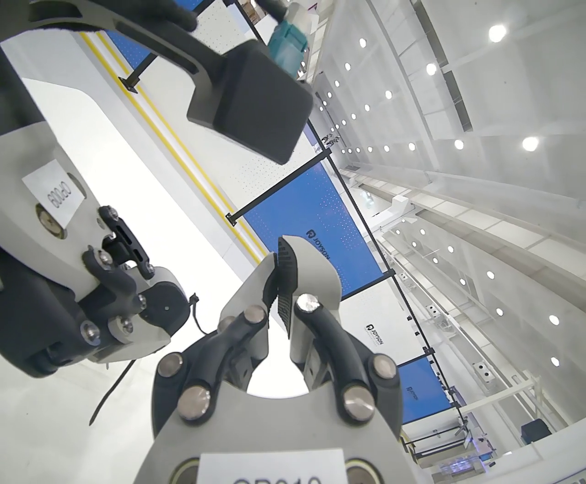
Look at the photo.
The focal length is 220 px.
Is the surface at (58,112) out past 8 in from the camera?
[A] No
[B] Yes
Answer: [B] Yes
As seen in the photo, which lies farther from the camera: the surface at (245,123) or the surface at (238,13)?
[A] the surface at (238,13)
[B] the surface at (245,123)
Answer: [A] the surface at (238,13)
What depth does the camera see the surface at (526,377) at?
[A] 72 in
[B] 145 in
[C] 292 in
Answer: [B] 145 in
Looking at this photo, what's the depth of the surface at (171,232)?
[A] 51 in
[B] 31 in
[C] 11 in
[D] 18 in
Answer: [D] 18 in
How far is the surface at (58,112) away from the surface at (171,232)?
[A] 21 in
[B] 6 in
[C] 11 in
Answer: [C] 11 in
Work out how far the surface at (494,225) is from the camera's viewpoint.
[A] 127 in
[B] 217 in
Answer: [A] 127 in
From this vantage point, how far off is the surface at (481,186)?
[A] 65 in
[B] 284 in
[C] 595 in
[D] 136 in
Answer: [D] 136 in
